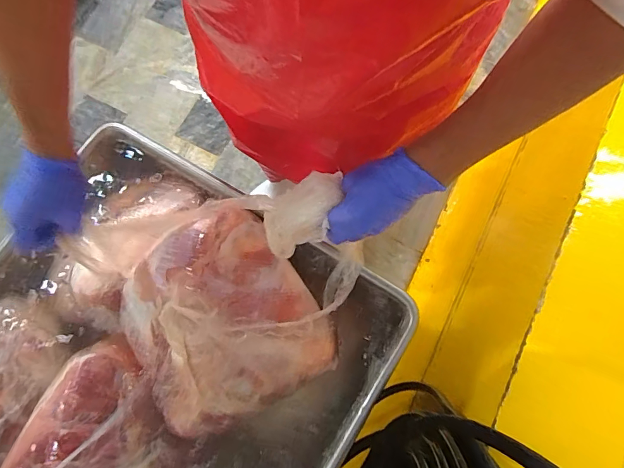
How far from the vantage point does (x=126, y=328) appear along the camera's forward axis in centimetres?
64.6

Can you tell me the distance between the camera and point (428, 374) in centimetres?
96.4

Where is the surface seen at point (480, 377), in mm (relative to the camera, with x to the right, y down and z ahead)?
(286, 245, 694)

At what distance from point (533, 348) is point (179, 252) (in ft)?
1.829

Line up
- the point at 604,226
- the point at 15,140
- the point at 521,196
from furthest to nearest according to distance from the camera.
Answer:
the point at 15,140 → the point at 521,196 → the point at 604,226

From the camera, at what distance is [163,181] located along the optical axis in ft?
2.353

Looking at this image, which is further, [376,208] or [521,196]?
[521,196]

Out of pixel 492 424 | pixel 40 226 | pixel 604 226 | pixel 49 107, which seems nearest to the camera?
pixel 49 107

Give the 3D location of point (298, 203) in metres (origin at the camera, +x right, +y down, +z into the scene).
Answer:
(-0.018, -0.038, 0.498)

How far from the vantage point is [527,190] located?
2.969 feet

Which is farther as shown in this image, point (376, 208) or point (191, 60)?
point (191, 60)

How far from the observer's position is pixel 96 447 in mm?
541

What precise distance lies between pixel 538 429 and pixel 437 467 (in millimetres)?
165

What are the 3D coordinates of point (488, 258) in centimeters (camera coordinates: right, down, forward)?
(41.0, 5.8, 95.1)

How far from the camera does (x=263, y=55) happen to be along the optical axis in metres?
0.345

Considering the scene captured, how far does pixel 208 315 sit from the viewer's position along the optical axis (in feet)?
1.798

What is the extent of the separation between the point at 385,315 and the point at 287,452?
0.849 ft

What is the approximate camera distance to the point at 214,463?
58.1cm

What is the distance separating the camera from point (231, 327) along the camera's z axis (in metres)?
0.550

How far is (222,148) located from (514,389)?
1.194m

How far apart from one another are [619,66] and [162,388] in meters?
0.660

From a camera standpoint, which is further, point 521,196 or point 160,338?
point 521,196

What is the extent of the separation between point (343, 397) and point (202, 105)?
1.214 meters
